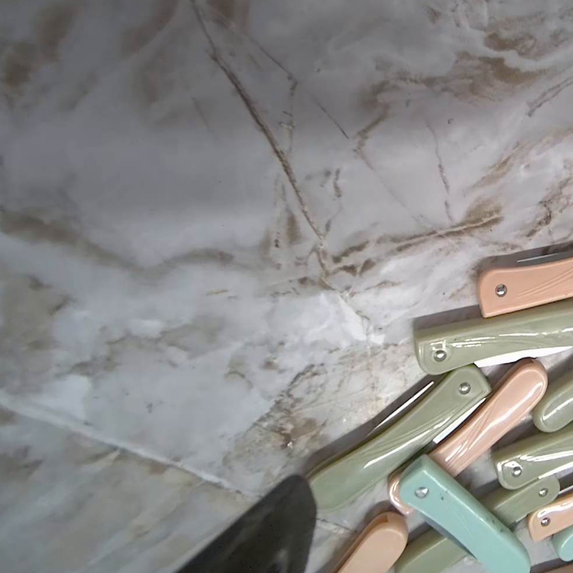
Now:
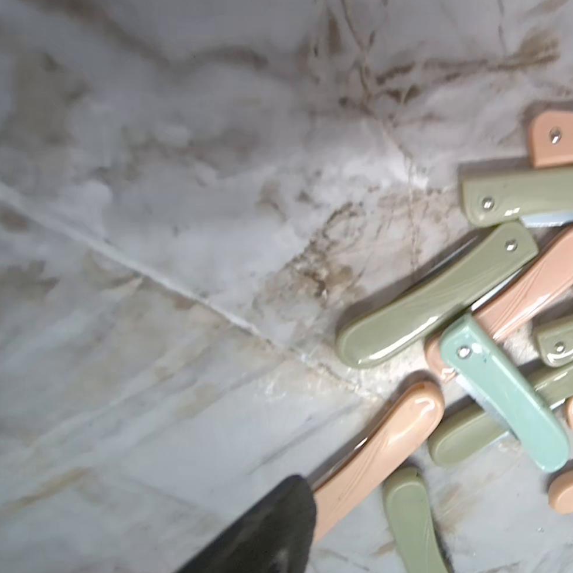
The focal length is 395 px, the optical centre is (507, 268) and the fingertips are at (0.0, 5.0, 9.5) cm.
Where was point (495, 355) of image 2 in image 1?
[452, 491]
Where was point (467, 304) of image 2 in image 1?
[426, 442]
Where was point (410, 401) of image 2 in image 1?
[375, 532]
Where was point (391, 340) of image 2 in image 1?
[354, 482]
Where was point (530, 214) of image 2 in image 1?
[481, 359]
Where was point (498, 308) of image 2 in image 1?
[456, 442]
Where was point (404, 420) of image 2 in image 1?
[371, 550]
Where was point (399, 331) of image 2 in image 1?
[361, 474]
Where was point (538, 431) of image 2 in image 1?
[498, 554]
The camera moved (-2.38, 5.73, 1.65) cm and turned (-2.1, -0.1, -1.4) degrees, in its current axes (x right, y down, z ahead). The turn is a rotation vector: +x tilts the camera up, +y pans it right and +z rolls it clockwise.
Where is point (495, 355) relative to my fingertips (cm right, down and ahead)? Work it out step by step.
In image 1: (452, 491)
Lens distortion: small, but non-square pixels can throw off triangulation
Estimated depth ≈ 18.0 cm
Right of the camera ≈ -0.5 cm
Down from the camera ≈ 3.7 cm
Offset = (right, down, depth) - fingertips = (-0.5, 3.7, 18.0) - (0.0, 5.0, 9.5) = (-0.5, -1.3, 8.5) cm
Between the fingers? no
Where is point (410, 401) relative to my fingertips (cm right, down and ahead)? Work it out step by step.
In image 1: (375, 532)
Lens distortion: small, but non-square pixels can throw off triangulation
Estimated depth ≈ 18.4 cm
Right of the camera ≈ -4.5 cm
Down from the camera ≈ 5.8 cm
Offset = (right, down, depth) - fingertips = (-4.5, 5.8, 18.4) - (0.0, 5.0, 9.5) = (-4.5, 0.8, 8.9) cm
Between the fingers? no
